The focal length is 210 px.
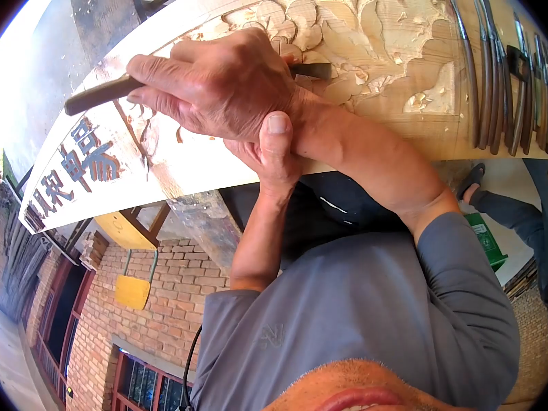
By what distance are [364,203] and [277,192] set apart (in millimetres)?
175

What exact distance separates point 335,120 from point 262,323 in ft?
0.825

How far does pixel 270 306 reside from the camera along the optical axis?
0.876 feet

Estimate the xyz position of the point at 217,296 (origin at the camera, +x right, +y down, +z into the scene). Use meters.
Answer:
(-0.098, 0.155, 0.328)

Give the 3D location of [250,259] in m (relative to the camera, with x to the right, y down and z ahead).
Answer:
(-0.039, 0.090, 0.342)

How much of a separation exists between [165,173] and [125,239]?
976mm

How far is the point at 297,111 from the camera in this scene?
160mm

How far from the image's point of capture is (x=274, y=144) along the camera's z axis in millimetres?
155

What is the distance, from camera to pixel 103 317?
4.121 ft

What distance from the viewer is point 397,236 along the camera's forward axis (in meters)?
0.264

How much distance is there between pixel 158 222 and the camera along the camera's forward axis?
1.002m

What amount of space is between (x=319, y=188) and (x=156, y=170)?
0.981ft

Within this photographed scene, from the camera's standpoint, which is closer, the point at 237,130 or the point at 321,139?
the point at 237,130

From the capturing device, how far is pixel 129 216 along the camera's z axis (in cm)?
86.1

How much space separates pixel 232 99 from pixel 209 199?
13.16 inches

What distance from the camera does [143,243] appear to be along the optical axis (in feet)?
3.197

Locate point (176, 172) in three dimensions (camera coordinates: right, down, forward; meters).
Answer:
(-0.167, -0.057, 0.330)

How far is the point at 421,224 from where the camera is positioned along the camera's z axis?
221 mm

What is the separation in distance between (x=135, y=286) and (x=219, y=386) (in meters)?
1.003
